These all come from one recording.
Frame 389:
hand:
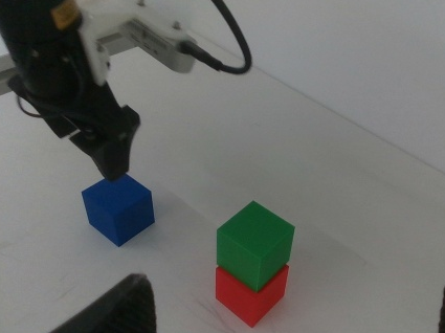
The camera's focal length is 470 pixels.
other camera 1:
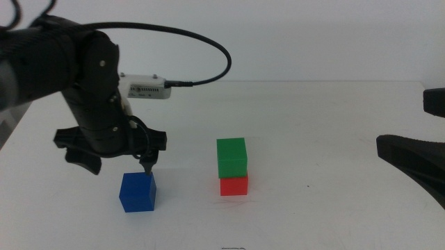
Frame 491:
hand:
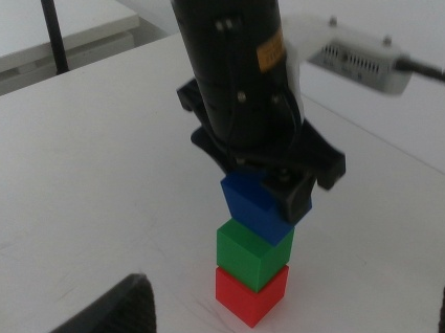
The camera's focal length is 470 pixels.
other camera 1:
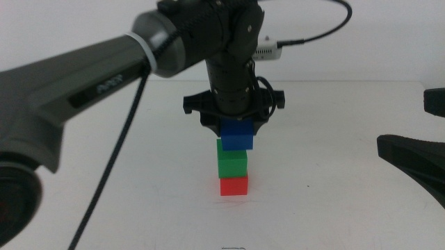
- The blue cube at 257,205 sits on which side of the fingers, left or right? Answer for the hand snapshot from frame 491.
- left
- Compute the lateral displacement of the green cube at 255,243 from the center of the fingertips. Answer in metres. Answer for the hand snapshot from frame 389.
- left 0.025m
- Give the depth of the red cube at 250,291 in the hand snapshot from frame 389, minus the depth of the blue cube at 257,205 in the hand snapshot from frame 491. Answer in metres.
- 0.082m
